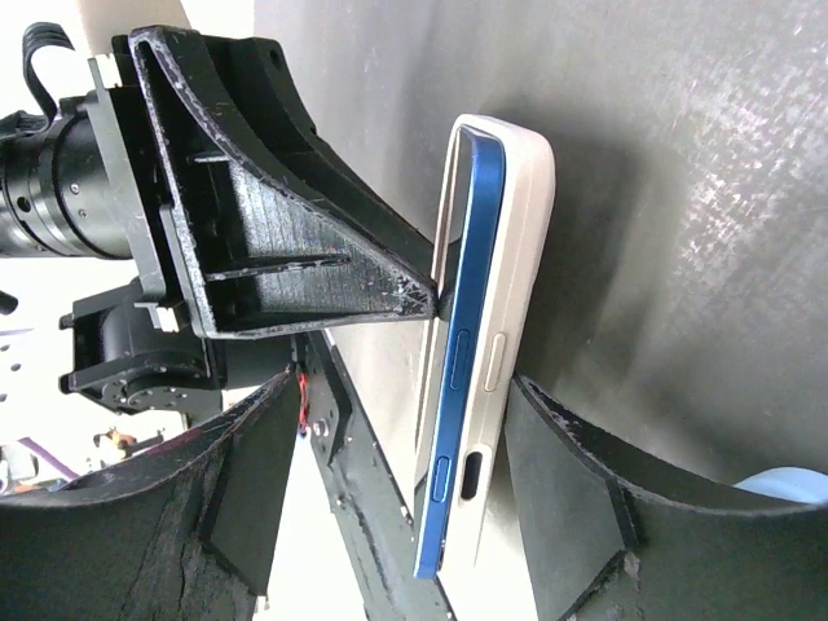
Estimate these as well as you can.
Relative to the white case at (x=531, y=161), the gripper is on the left.
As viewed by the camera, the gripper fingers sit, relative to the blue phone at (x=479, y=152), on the left.
